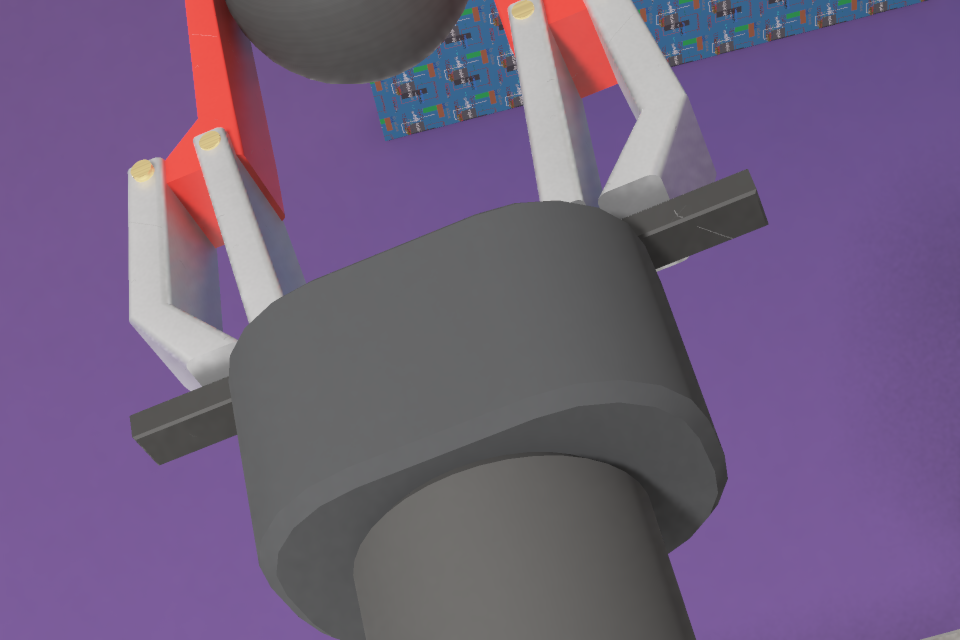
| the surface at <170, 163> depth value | 0.4 metres |
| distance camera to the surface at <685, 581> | 1.6 metres |
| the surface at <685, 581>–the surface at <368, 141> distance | 0.7 metres |
